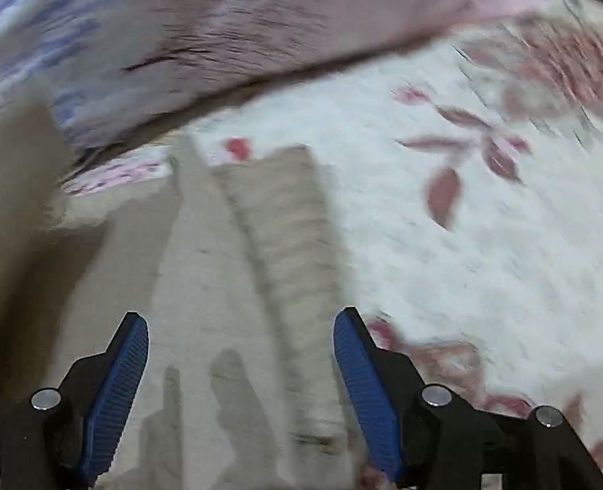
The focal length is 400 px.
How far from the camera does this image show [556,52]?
0.245m

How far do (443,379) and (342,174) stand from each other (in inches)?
4.77

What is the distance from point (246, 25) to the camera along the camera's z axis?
0.233m

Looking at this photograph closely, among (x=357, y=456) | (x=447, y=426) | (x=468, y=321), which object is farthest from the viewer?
(x=468, y=321)

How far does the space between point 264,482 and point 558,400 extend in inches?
4.72

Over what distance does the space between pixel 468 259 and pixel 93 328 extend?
180 mm

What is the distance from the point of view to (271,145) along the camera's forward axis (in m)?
0.247

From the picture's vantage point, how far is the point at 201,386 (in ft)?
0.500

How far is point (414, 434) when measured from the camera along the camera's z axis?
7.4 centimetres

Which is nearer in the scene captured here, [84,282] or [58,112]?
[84,282]

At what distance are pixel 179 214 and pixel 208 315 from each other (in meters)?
0.066

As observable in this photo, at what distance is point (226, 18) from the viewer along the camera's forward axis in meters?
0.226

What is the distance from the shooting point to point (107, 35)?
0.213 m

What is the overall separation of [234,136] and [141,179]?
0.069 meters

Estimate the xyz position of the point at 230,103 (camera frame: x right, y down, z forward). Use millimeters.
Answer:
(-51, -104, 284)

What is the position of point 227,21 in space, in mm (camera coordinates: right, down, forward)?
(-43, -142, 229)

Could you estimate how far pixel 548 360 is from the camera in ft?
0.469

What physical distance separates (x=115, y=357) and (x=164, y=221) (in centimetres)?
13.2

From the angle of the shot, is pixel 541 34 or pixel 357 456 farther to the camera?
pixel 541 34

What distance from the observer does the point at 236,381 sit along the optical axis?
5.94 inches

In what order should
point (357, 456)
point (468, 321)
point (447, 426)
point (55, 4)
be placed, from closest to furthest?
point (447, 426) → point (357, 456) → point (468, 321) → point (55, 4)

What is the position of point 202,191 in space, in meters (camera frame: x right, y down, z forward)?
(-0.053, -0.029, 0.215)
